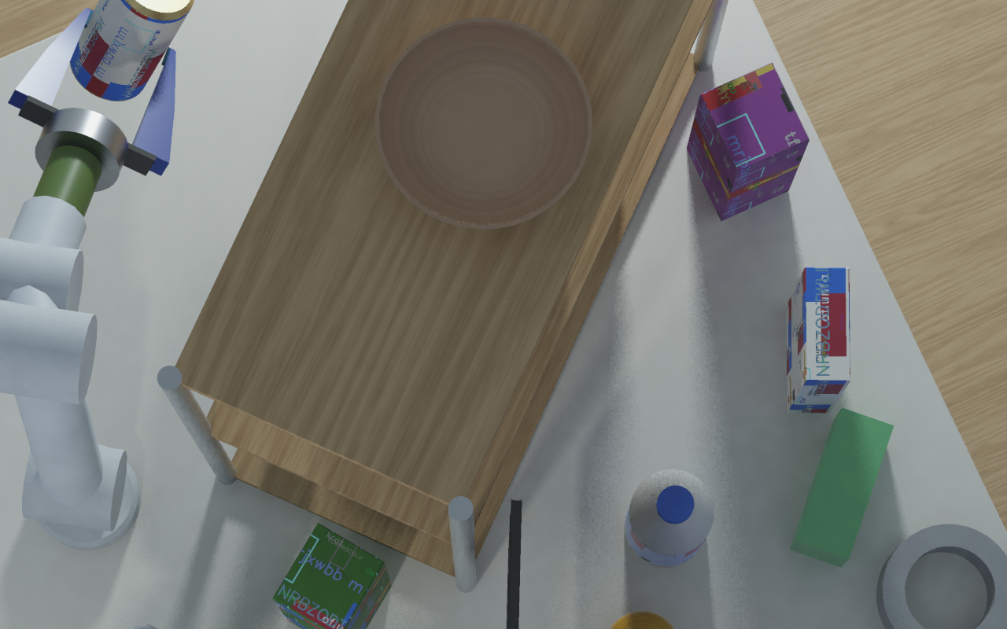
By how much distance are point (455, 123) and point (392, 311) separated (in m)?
0.14

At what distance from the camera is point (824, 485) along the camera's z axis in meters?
2.90

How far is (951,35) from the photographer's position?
13.113 feet

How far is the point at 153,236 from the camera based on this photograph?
9.865 feet

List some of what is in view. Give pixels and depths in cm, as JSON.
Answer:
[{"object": "bottle", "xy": [669, 518], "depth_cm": 279.3}]

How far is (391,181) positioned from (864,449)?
2.043ft

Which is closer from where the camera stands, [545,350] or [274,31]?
[545,350]

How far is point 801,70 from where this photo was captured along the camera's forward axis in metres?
3.99

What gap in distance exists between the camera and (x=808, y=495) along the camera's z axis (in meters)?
2.96

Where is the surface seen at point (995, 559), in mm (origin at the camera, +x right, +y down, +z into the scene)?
(413, 206, 2913)

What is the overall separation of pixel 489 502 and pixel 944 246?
3.773 ft

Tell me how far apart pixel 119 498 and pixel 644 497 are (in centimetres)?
43.6

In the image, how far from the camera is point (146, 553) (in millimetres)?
2960

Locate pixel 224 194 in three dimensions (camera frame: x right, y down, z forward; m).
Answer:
(-0.242, -0.104, 3.014)

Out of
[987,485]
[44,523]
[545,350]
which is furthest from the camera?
[987,485]

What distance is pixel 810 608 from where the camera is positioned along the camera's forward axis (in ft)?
9.69

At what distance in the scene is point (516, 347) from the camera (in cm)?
244.2

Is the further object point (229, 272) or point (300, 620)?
point (300, 620)
